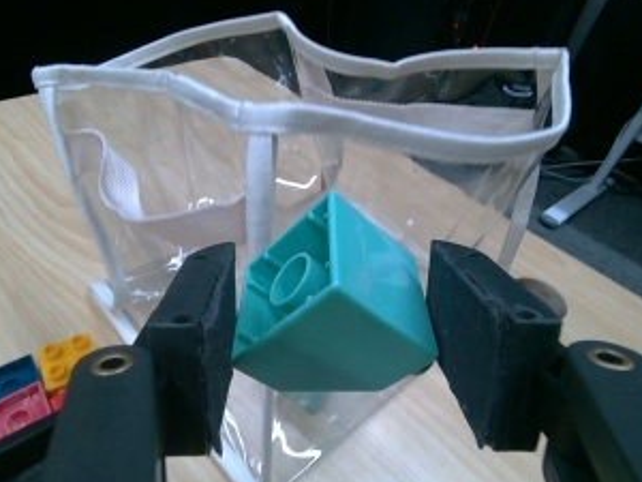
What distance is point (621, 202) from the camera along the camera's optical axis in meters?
1.896

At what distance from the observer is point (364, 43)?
1639 millimetres

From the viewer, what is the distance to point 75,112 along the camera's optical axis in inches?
9.99

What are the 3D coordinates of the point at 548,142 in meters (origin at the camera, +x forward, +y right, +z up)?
(0.197, 0.094, 0.040)

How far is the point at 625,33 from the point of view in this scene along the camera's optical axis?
1749 millimetres

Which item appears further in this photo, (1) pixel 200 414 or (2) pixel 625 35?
(2) pixel 625 35

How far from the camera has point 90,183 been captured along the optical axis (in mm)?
263

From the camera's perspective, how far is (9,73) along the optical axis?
3.974 feet

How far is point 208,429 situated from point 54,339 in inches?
11.08

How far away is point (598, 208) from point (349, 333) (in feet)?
6.697

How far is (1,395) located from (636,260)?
1.864 metres

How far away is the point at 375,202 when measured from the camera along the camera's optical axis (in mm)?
468

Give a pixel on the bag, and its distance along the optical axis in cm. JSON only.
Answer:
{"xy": [292, 170], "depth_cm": 48.8}

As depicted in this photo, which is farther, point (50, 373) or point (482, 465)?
point (482, 465)

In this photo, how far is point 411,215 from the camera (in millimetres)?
463

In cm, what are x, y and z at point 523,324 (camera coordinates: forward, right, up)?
(6.9, 2.9, -1.2)

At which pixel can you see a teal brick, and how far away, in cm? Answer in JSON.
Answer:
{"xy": [332, 300], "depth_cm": 8.2}

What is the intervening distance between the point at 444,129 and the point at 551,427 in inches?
11.02

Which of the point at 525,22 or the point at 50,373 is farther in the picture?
the point at 525,22
